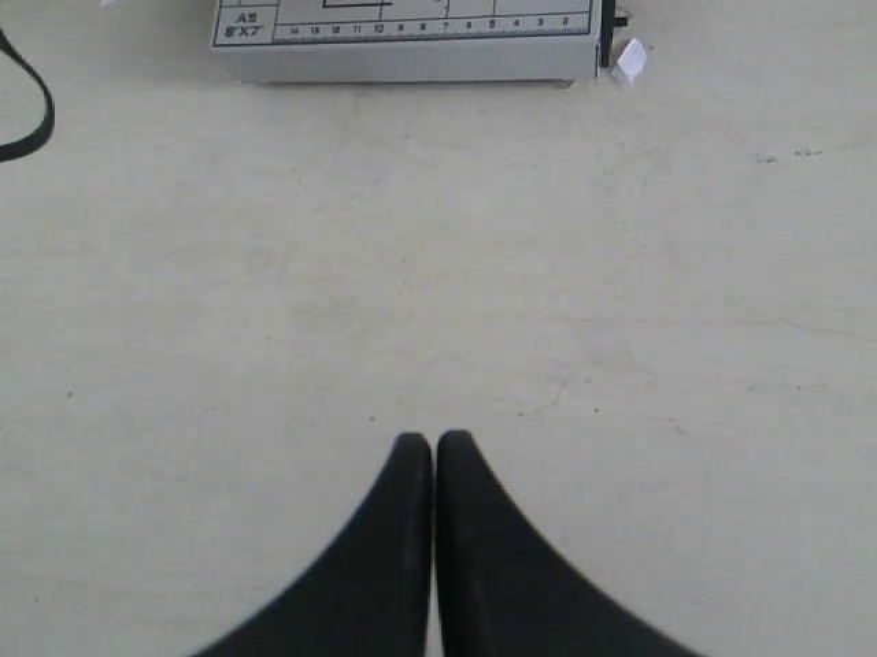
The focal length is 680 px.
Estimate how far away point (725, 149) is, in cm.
29.1
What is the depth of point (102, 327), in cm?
34.8
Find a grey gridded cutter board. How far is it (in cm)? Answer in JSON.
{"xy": [269, 40], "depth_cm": 31.2}
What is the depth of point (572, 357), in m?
0.289
